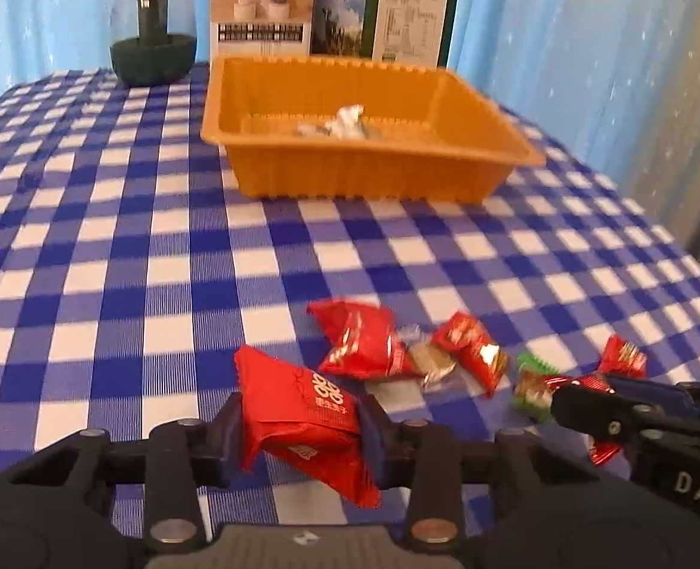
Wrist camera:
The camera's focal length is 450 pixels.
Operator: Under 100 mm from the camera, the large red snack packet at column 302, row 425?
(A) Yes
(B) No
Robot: B
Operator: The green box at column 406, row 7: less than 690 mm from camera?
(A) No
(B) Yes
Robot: B
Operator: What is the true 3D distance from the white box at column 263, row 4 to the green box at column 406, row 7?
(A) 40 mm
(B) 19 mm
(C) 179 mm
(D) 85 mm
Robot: C
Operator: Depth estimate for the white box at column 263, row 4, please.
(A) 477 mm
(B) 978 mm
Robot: A
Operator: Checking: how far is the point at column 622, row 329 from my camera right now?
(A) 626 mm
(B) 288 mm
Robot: B
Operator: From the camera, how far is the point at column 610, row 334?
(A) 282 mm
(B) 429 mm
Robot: A
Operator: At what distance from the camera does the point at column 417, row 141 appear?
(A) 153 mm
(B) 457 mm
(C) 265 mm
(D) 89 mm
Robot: B
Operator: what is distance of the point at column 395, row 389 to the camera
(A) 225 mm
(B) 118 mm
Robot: A
